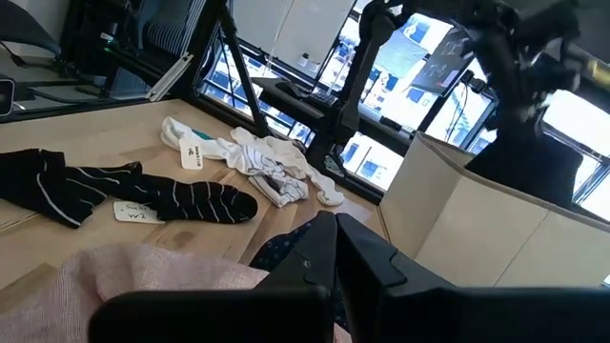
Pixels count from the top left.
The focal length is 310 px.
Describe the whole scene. A wooden work surface holds several pieces of clothing or fabric, including black, white and pink ones, some with paper tags. A dark robot arm reaches over a tan bin on the right, and a black gripper is visible at the bottom. Large bright windows and black metal framing fill the background.
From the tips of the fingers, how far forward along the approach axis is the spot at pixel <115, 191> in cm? Roughly 21 cm
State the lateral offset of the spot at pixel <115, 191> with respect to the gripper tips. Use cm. Left 23 cm
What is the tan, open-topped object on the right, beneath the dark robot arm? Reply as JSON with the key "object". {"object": "box"}
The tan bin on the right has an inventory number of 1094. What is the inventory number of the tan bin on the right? The tan bin's inventory number is 1094.
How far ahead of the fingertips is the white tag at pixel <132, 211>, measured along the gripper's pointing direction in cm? Roughly 20 cm
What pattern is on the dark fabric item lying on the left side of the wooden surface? It has thin white stripes on black.
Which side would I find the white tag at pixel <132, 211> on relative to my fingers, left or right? Left
